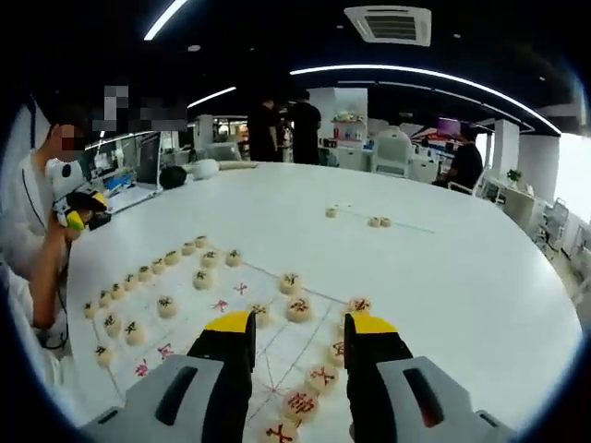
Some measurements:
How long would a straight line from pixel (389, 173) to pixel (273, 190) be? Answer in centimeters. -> Approx. 219.6 centimeters
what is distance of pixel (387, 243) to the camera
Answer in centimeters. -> Approx. 32.7 centimeters
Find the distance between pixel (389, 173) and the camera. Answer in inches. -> Approx. 91.4 inches
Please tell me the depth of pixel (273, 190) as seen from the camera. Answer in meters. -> Approx. 0.615 meters
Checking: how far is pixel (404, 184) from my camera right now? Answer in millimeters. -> Approx. 754 millimeters
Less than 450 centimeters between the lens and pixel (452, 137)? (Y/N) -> Y
